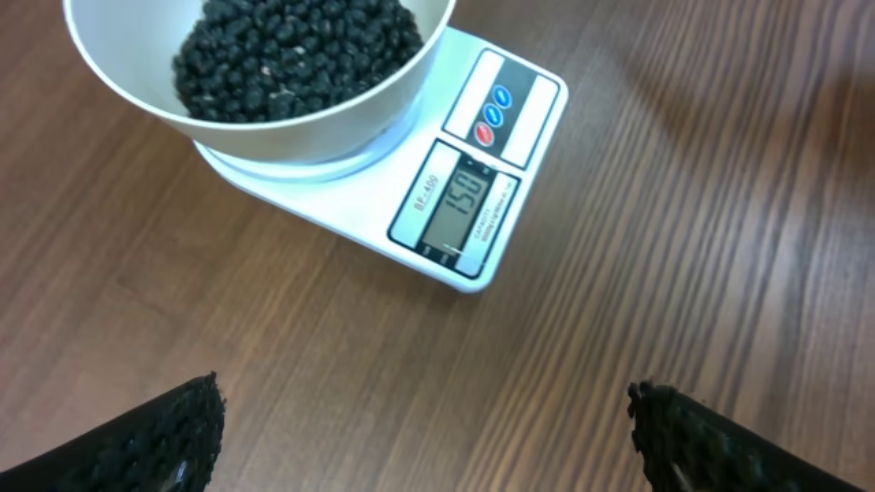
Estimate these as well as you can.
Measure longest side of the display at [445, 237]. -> around 5 centimeters
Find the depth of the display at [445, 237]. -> around 25 centimeters
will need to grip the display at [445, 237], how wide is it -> around 2 centimeters
